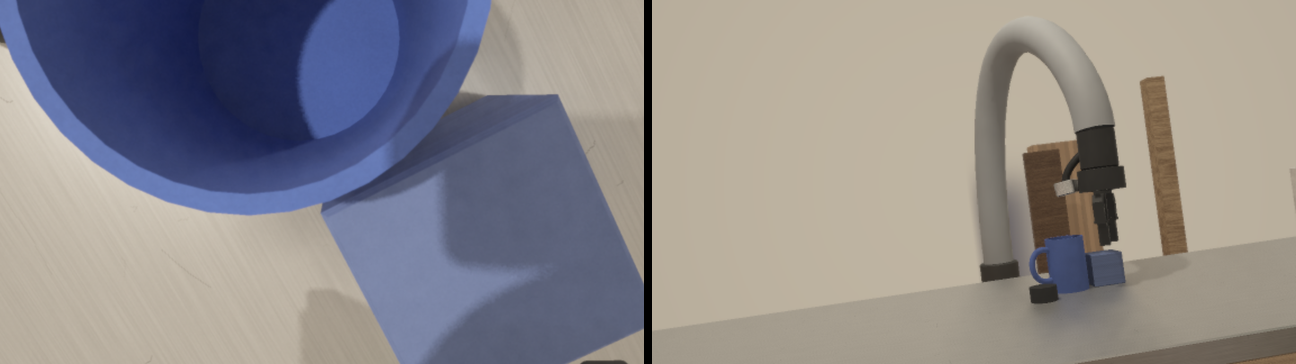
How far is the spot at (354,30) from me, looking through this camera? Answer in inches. ~5.9 inches
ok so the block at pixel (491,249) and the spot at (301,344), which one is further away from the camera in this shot the spot at (301,344)
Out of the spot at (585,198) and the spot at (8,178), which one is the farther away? the spot at (8,178)
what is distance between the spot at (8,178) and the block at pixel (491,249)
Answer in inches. ~5.8 inches
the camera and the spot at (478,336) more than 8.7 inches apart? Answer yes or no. no
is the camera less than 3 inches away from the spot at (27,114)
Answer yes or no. no
